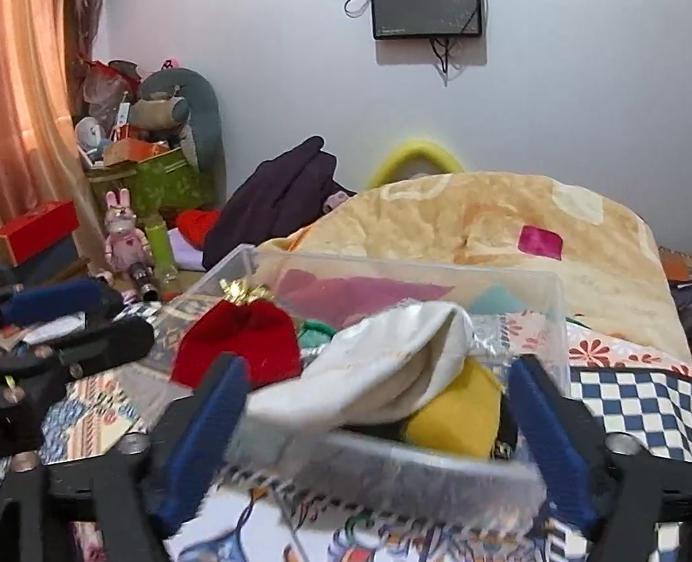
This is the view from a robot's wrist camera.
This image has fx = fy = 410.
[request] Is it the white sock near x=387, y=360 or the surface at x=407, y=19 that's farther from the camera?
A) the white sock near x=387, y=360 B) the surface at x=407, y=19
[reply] B
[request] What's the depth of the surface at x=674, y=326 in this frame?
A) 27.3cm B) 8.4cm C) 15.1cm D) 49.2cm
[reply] D
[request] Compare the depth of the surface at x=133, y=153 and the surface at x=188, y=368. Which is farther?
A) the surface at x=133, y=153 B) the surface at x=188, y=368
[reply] A
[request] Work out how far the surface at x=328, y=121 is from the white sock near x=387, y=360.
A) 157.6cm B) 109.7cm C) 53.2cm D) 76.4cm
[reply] A
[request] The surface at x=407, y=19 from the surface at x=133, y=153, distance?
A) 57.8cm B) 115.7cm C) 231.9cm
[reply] B
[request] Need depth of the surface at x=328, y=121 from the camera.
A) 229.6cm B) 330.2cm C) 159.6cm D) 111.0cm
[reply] C
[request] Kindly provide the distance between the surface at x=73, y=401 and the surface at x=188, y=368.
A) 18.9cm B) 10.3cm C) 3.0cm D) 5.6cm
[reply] A
